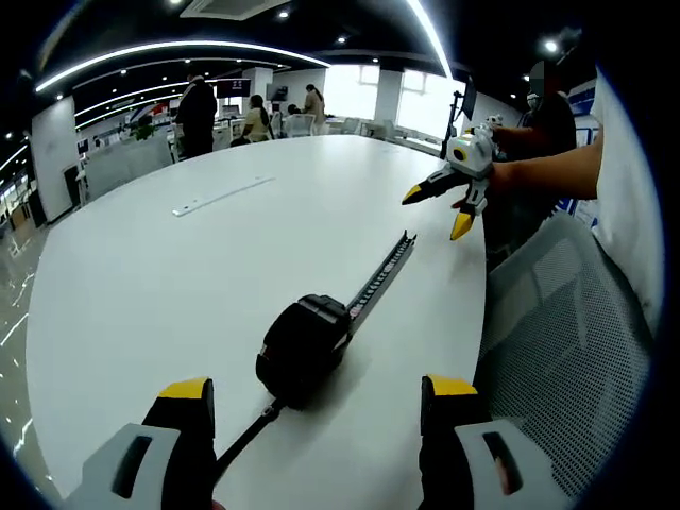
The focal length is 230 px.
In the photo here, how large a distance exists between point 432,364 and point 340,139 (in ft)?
4.972

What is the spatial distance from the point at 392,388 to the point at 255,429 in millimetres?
133

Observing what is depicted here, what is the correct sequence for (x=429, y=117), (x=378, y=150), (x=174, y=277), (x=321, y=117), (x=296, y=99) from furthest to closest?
(x=296, y=99) → (x=429, y=117) → (x=321, y=117) → (x=378, y=150) → (x=174, y=277)

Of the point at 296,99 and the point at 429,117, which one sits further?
the point at 296,99

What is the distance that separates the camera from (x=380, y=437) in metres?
0.153

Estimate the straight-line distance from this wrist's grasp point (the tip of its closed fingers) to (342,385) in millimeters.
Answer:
92

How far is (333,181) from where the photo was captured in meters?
0.612

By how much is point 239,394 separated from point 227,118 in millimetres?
4168

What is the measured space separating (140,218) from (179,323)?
0.370 meters

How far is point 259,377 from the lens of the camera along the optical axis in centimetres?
15.0

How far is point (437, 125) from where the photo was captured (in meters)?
4.126

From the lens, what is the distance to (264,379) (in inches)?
5.78

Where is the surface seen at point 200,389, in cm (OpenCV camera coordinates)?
(-5.7, 5.3, 7.7)

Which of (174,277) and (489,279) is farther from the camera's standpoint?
(489,279)

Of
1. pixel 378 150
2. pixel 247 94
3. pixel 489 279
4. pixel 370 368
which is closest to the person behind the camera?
pixel 370 368

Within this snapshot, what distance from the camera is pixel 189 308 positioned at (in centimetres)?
23.4

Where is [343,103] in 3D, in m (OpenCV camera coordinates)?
(0.368, -4.534, 5.005)

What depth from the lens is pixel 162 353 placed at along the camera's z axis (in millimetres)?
181

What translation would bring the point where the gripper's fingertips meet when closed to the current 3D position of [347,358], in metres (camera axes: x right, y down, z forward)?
(0.014, 0.032, 0.099)

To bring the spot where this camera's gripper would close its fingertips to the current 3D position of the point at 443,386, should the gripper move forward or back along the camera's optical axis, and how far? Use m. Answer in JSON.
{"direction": "back", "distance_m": 0.031}

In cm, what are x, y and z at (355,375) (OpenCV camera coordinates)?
(2.4, 10.3, 20.1)

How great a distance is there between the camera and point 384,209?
19.52 inches

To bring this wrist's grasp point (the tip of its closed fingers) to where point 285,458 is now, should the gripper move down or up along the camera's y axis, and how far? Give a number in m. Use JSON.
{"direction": "down", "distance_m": 0.095}

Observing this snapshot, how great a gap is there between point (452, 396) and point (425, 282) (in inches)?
10.18

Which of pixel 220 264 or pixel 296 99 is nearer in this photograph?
pixel 220 264

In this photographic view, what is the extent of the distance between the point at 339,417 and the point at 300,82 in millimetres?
7392

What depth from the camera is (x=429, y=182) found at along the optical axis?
365mm
